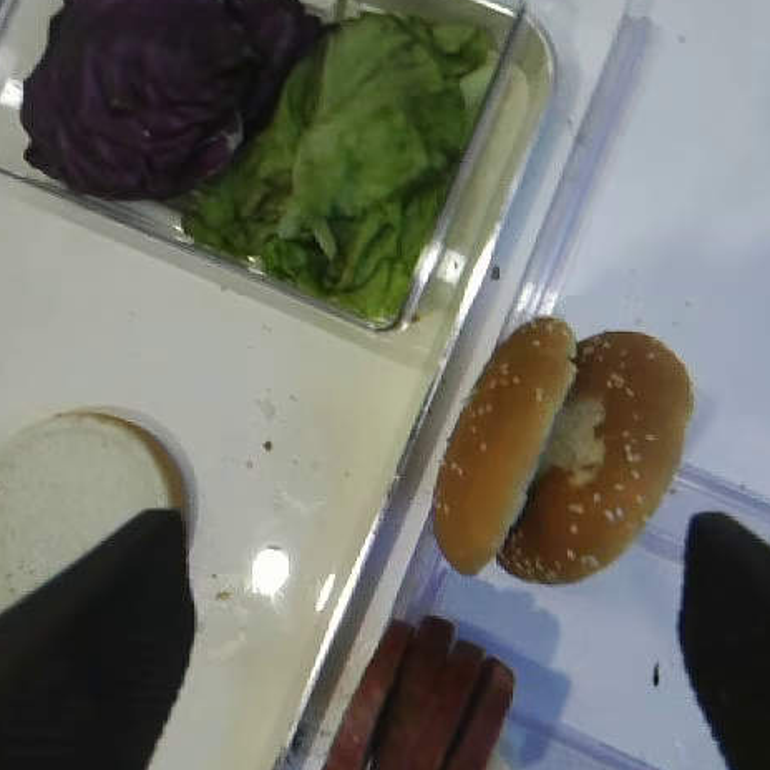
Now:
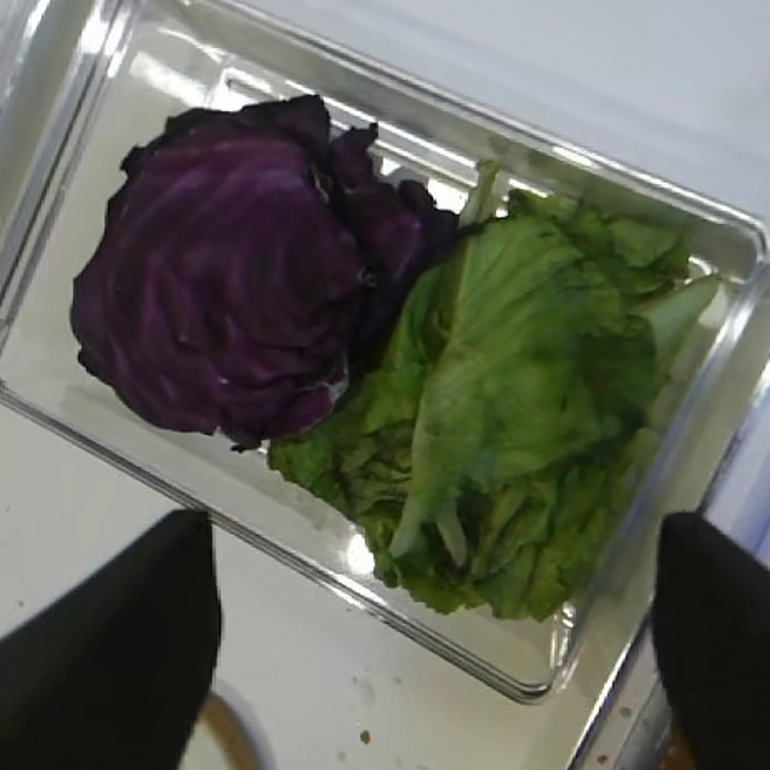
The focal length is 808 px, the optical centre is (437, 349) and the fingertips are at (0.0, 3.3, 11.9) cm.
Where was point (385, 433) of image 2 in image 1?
[273, 178]
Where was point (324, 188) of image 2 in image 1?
out of view
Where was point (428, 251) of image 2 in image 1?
[300, 43]
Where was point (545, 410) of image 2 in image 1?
[389, 152]
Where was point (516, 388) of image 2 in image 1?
[368, 138]
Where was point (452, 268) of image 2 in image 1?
[318, 57]
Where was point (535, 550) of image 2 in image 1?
[389, 264]
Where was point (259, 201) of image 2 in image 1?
[169, 2]
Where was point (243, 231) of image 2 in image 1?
[157, 23]
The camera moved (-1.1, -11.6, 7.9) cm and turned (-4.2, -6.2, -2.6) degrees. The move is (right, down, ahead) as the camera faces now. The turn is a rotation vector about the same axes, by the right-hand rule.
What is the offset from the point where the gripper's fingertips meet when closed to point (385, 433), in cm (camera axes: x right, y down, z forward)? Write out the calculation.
Same point in image 1: (273, 178)
Lens distortion: small
Corrected for the turn = (273, 178) rotated by (4.2, 6.2, 2.6) degrees = (369, 113)
Shift in y = 113 - 433 = -320 px
Pixels from centre = 113 - 349 = -236 px
Depth = (focal length * move down - pixels from centre * move ahead) / shift = (808 * (-11.6) - (-236) * 7.9) / (-320) = (-9372.8 - (-1864.4)) / (-320) = -7508.4 / (-320) = 23.5 cm
Right of the camera = (x - centre x) * depth / focal length = (385 - 437) * 23.5 / 808 = -1.5 cm
Down from the camera = (y - centre y) * depth / focal length = (433 - 349) * 23.5 / 808 = 2.4 cm
Offset = (right, down, depth) - fingertips = (-1.5, 2.4, 23.5) - (0.0, 3.3, 11.9) = (-1.5, -0.9, 11.6) cm
If I closed now, would that point be between the fingertips? no
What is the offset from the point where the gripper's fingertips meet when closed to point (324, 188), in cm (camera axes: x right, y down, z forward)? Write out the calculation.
Same point in image 1: out of view, so can't triangulate
Depth ~ 23.3 cm
Right of the camera = (x - centre x) * depth / focal length = (324 - 437) * 23.3 / 808 = -3.3 cm
Down from the camera = (y - centre y) * depth / focal length = (188 - 349) * 23.3 / 808 = -4.6 cm
Offset = (right, down, depth) - fingertips = (-3.3, -4.6, 23.3) - (0.0, 3.3, 11.9) = (-3.3, -7.9, 11.4) cm
If I closed now, would that point be between the fingertips? no
